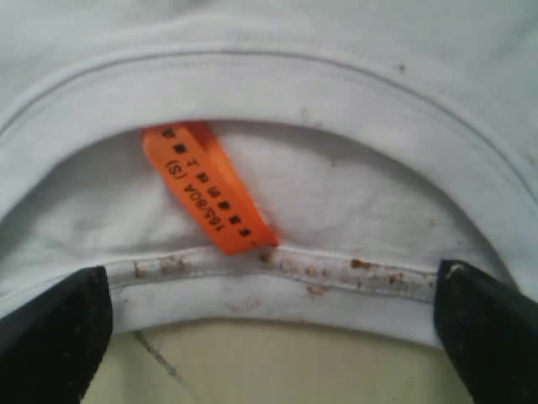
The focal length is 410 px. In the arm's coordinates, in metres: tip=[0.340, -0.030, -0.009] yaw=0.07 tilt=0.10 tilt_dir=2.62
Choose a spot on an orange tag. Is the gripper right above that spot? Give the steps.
Orange tag: at (186, 153)
Spot straight below the gripper: (274, 280)
Offset right in the picture ≈ -0.023 m
Offset up in the picture ≈ 0.041 m
Picture right, in the arm's axes = (cos(yaw), sin(yaw)) = (cos(0.07), sin(0.07)) = (0.998, 0.070)
Picture up, in the arm's axes = (-sin(yaw), cos(yaw)) = (-0.070, 0.998)
Move = offset right · picture right + offset up · picture up = -0.023 · (0.998, 0.070) + 0.041 · (-0.070, 0.998) = (-0.026, 0.039) m
Goal = tip + move = (0.340, -0.030) + (-0.026, 0.039) = (0.314, 0.009) m
Distance to move = √((-0.026)² + 0.039²) = 0.047 m
Lined up (within 0.02 m)? 0.047 ≥ 0.02, so no
